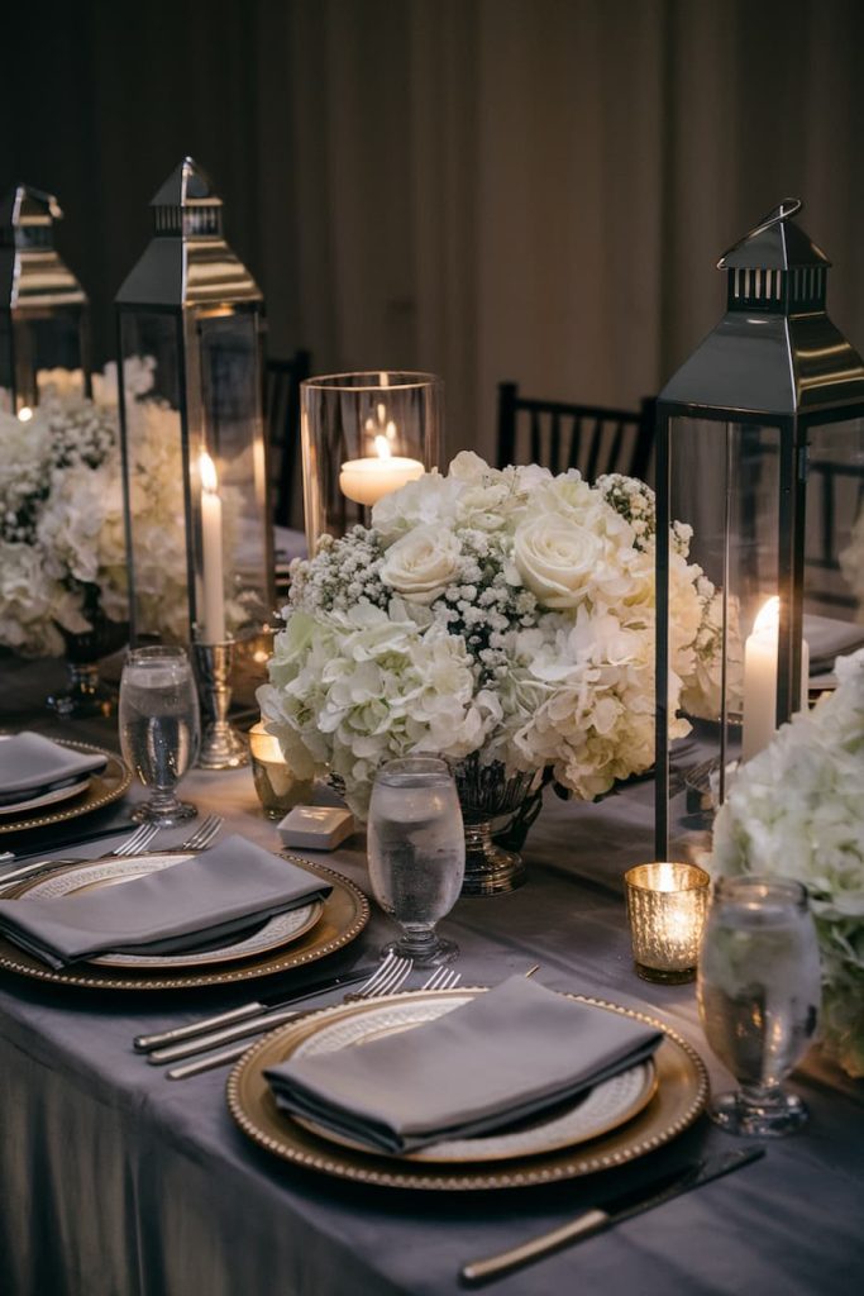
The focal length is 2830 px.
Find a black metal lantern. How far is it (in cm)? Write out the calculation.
Pixel: (195, 425)
Edge pixels: (186, 157), (206, 643)
Size in the image = √((206 - 186)² + (643 - 157)²) = 486 px
Physical size ≈ 52.1 cm
Depth = focal length · physical size / size in the image = 2830 · 52.1 / 486 = 303.4 cm
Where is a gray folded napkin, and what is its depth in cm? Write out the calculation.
Pixel: (463, 1070)
Edge pixels: (283, 1109), (657, 1030)
Size in the image = √((657 - 283)² + (1109 - 1030)²) = 382 px
Physical size ≈ 26.5 cm
Depth = focal length · physical size / size in the image = 2830 · 26.5 / 382 = 196.3 cm
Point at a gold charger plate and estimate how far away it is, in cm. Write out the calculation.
Pixel: (492, 1175)
Edge pixels: (232, 1113), (695, 1116)
Size in the image = √((695 - 232)² + (1116 - 1113)²) = 463 px
Physical size ≈ 31.5 cm
Depth = focal length · physical size / size in the image = 2830 · 31.5 / 463 = 192.5 cm
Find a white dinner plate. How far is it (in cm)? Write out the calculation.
Pixel: (490, 1144)
Edge pixels: (292, 1048), (623, 1124)
Size in the image = √((623 - 292)² + (1124 - 1048)²) = 340 px
Physical size ≈ 23.3 cm
Depth = focal length · physical size / size in the image = 2830 · 23.3 / 340 = 193.9 cm
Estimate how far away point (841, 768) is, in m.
2.038
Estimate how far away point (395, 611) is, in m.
2.405
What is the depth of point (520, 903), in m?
2.415
